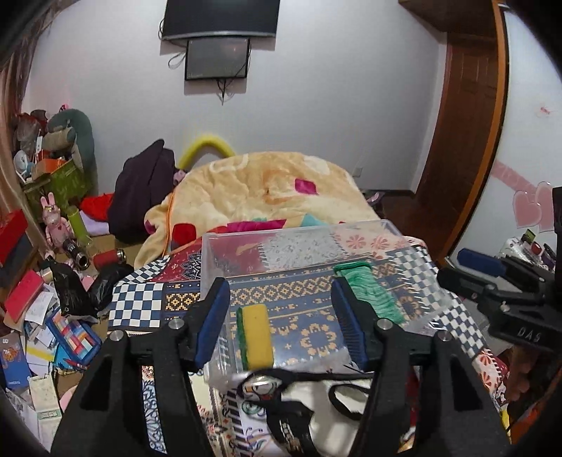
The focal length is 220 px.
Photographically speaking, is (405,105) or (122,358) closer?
(122,358)

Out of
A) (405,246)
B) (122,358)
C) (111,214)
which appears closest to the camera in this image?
(122,358)

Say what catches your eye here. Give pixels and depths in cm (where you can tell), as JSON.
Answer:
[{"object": "yellow quilt", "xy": [266, 190], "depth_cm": 72.7}, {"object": "green knit glove", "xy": [369, 291], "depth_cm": 24.2}, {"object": "wooden door", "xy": [463, 140]}, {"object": "clear plastic bin", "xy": [316, 229]}]

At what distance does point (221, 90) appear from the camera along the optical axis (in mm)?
1170

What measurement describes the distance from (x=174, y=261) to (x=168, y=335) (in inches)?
13.92

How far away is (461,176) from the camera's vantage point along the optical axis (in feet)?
4.794

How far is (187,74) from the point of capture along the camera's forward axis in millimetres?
980

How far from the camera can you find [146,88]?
3.238 ft

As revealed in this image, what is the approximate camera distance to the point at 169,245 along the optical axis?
1.721 feet

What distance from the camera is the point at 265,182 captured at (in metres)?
0.742

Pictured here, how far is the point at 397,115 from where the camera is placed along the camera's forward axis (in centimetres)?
157.1

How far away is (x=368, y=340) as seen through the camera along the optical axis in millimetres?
67

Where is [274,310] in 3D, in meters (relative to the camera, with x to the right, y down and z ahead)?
(-0.008, 0.101, 0.248)

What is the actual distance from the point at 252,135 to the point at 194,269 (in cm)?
129.3

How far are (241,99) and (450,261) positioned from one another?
1.838 m

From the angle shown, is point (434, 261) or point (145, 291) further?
point (434, 261)

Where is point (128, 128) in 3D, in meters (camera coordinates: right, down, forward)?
(-1.056, -0.676, 1.099)

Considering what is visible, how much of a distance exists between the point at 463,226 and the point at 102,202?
2.022 meters
